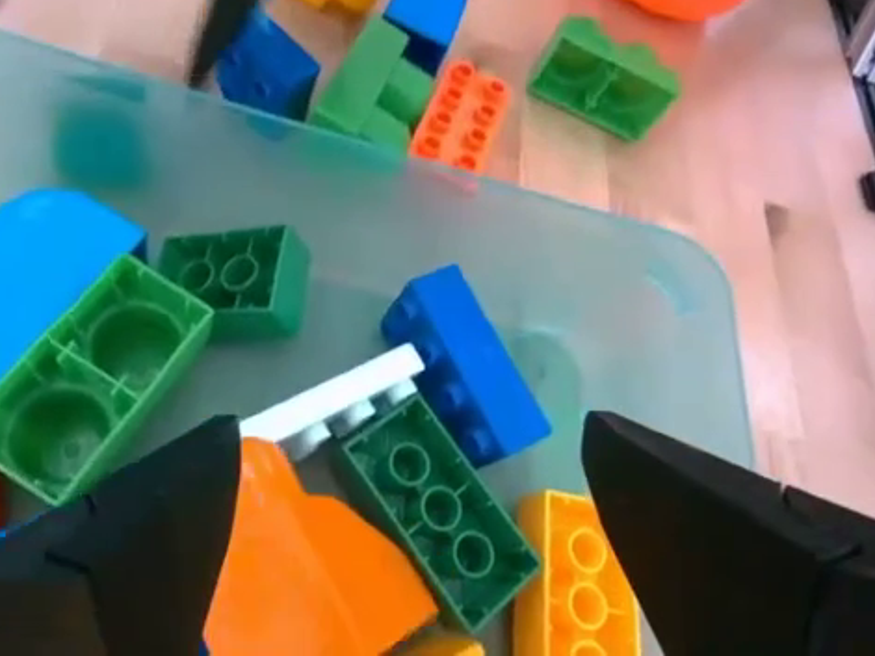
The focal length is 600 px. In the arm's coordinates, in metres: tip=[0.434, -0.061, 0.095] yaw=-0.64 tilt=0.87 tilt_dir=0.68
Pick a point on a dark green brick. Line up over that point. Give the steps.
Dark green brick: pixel (431, 511)
Where the gripper would land: (326, 499)
Error right in the picture: about 0.038 m
Error up in the picture: about 0.002 m
Picture right, in the arm's axes = (cos(yaw), sin(yaw)) = (cos(-0.64), sin(-0.64)) = (0.802, -0.597)
Picture up, in the arm's axes = (-sin(yaw), cos(yaw)) = (0.597, 0.802)
Move = error right * picture right + error up * picture up = 0.038 * (0.802, -0.597) + 0.002 * (0.597, 0.802) = (0.032, -0.021) m
New position = tip + move = (0.434, -0.061) + (0.032, -0.021) = (0.466, -0.082) m
Distance to move = sqrt(0.032^2 + (-0.021)^2) = 0.038 m
Already lined up (within 0.02 m)? 0.038 >= 0.02, so no
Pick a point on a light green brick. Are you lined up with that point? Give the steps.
Light green brick: pixel (88, 376)
Where the gripper would land: (326, 499)
Error right in the picture: about -0.065 m
Error up in the picture: about 0.027 m
Picture right, in the arm's axes = (cos(yaw), sin(yaw)) = (cos(-0.64), sin(-0.64)) = (0.802, -0.597)
Picture up, in the arm's axes = (-sin(yaw), cos(yaw)) = (0.597, 0.802)
Move = error right * picture right + error up * picture up = -0.065 * (0.802, -0.597) + 0.027 * (0.597, 0.802) = (-0.036, 0.060) m
New position = tip + move = (0.434, -0.061) + (-0.036, 0.060) = (0.398, -0.001) m
Distance to move = sqrt((-0.036)^2 + 0.060^2) = 0.070 m
Lined up (within 0.02 m)? 0.070 >= 0.02, so no
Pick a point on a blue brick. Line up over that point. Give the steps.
Blue brick: pixel (469, 367)
Where the gripper would land: (326, 499)
Error right in the picture: about 0.045 m
Error up in the picture: about 0.043 m
Picture right, in the arm's axes = (cos(yaw), sin(yaw)) = (cos(-0.64), sin(-0.64)) = (0.802, -0.597)
Picture up, in the arm's axes = (-sin(yaw), cos(yaw)) = (0.597, 0.802)
Move = error right * picture right + error up * picture up = 0.045 * (0.802, -0.597) + 0.043 * (0.597, 0.802) = (0.062, 0.008) m
New position = tip + move = (0.434, -0.061) + (0.062, 0.008) = (0.496, -0.053) m
Distance to move = sqrt(0.062^2 + 0.008^2) = 0.063 m
Already lined up (within 0.02 m)? 0.063 >= 0.02, so no
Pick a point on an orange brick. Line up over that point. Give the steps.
Orange brick: pixel (301, 573)
Where the gripper would land: (326, 499)
Error right in the picture: about -0.007 m
Error up in the picture: about -0.019 m
Picture right, in the arm's axes = (cos(yaw), sin(yaw)) = (cos(-0.64), sin(-0.64)) = (0.802, -0.597)
Picture up, in the arm's axes = (-sin(yaw), cos(yaw)) = (0.597, 0.802)
Move = error right * picture right + error up * picture up = -0.007 * (0.802, -0.597) + (-0.019) * (0.597, 0.802) = (-0.017, -0.011) m
New position = tip + move = (0.434, -0.061) + (-0.017, -0.011) = (0.417, -0.072) m
Distance to move = sqrt((-0.017)^2 + (-0.011)^2) = 0.02025 m
Already lined up (within 0.02 m)? 0.02025 >= 0.02, so no
